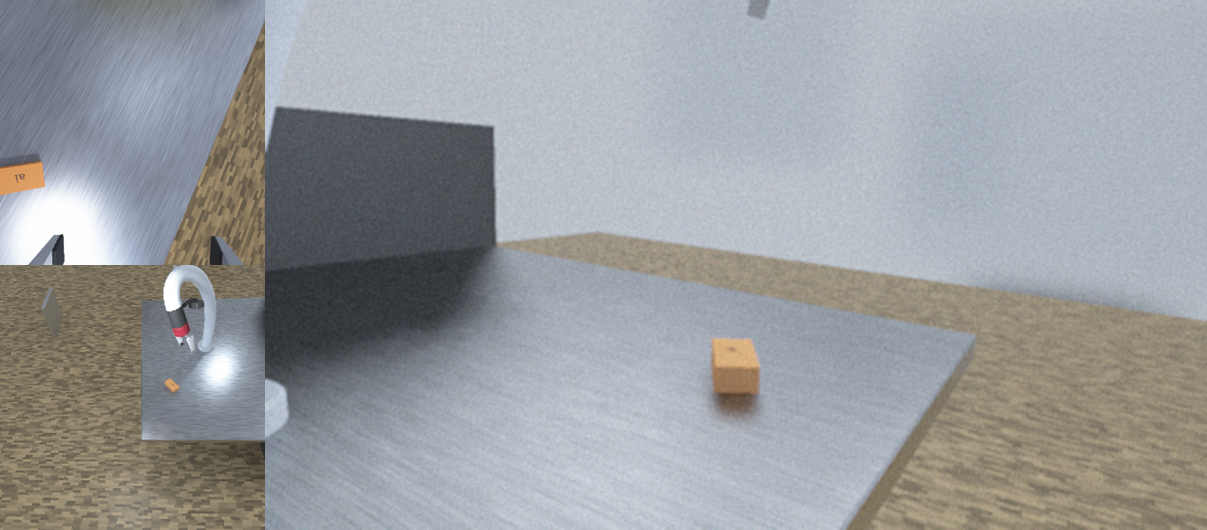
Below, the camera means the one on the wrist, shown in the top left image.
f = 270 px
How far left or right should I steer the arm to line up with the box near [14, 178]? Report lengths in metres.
0.176 meters left
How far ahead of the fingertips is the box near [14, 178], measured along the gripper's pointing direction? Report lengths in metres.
0.244 meters
